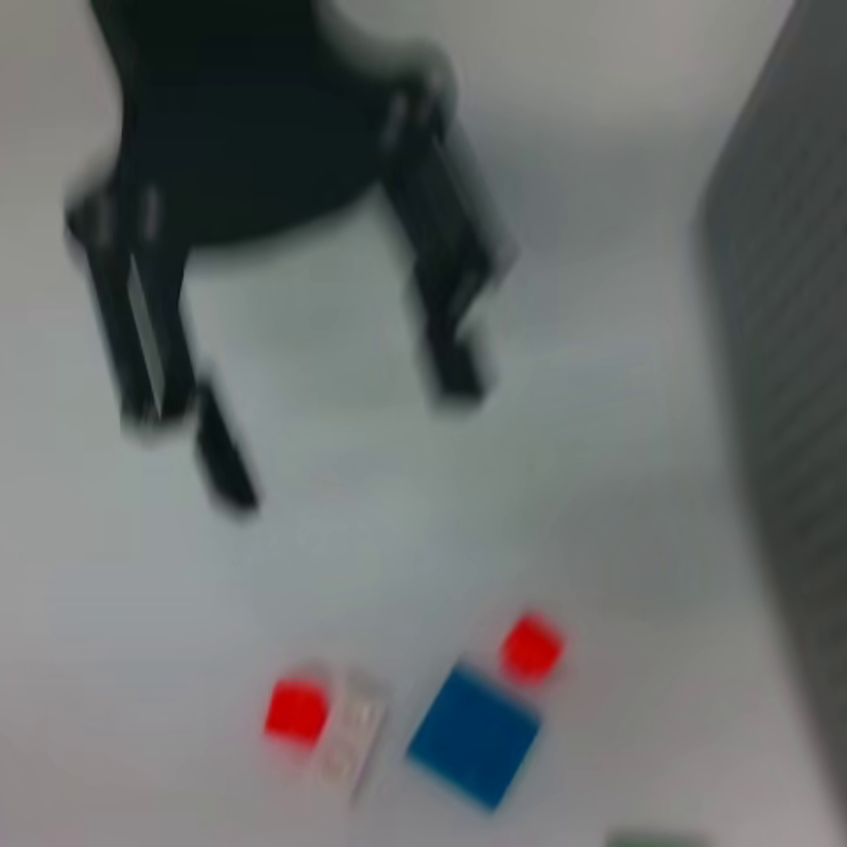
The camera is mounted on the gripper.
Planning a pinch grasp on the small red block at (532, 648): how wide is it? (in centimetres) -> Around 1.7 cm.
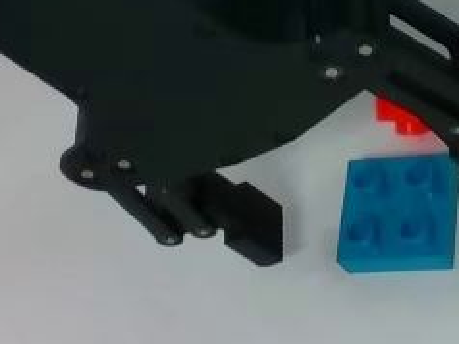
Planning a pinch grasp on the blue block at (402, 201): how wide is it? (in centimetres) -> Around 3.2 cm.
